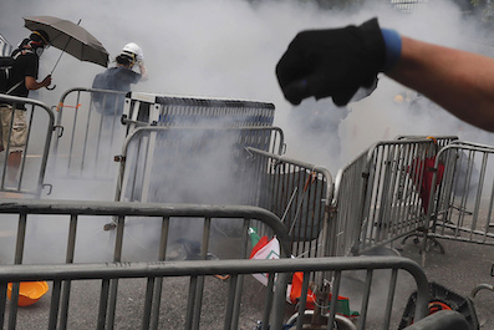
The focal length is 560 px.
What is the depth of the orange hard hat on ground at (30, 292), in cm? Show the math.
Opposite edges: (6, 292), (49, 289)
Actual span ≈ 26.7 cm
Apparent span = √((49 − 6)² + (292 − 289)²) = 43 px
Distance from the camera = focal length × actual span / apparent span = 560 × 26.7 / 43 = 347.7 cm
